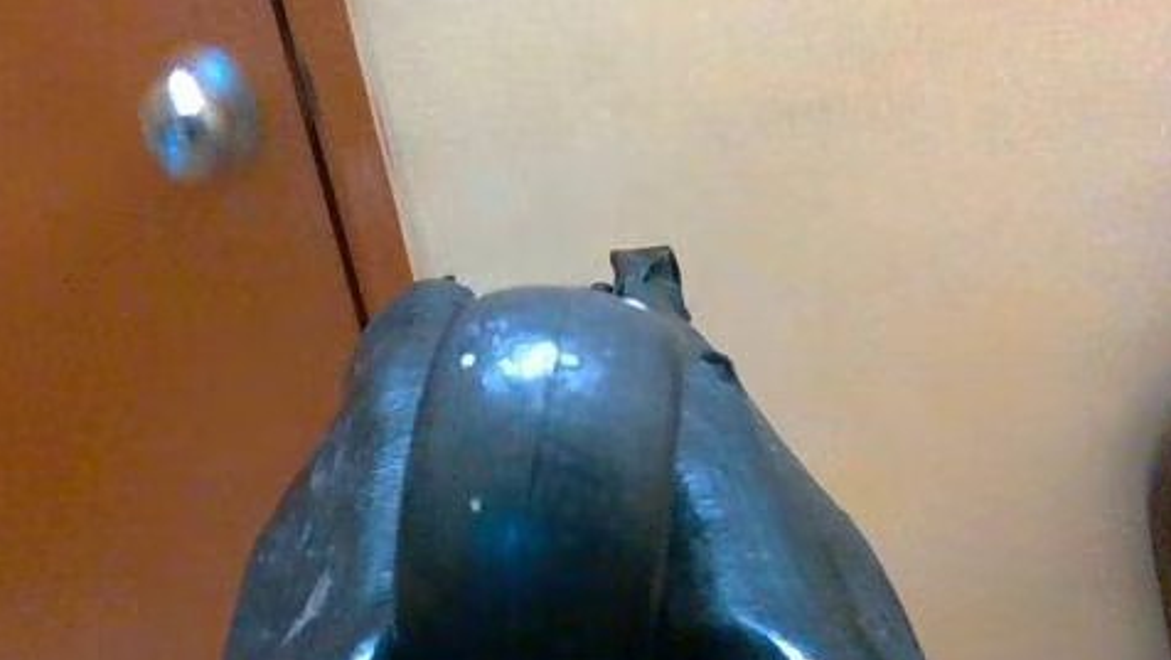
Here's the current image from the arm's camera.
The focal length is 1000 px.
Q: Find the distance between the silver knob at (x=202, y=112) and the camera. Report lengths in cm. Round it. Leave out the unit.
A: 56
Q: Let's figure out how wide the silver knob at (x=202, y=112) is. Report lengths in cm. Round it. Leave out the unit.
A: 6
